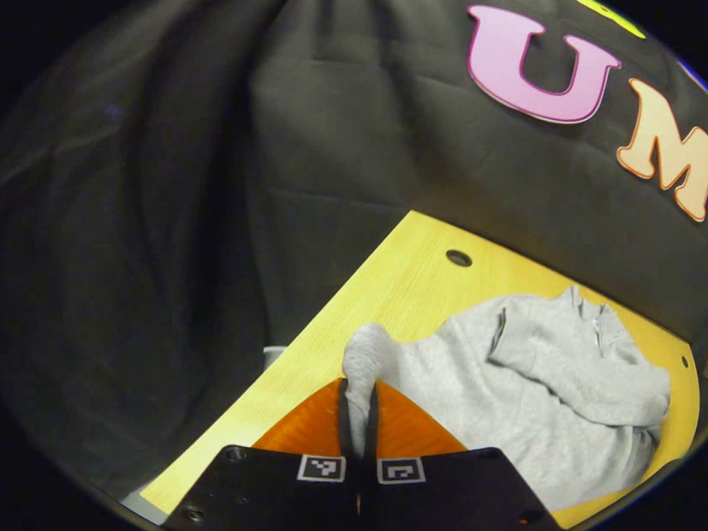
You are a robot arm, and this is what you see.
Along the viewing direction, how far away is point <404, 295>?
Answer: 377 mm
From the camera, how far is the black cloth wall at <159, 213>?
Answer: 413 mm
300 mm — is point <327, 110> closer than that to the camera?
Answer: no
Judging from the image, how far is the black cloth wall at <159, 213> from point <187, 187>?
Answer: 80 mm
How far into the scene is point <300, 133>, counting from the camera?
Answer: 495 mm
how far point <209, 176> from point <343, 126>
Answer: 293 mm
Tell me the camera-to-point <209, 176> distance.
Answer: 472 mm
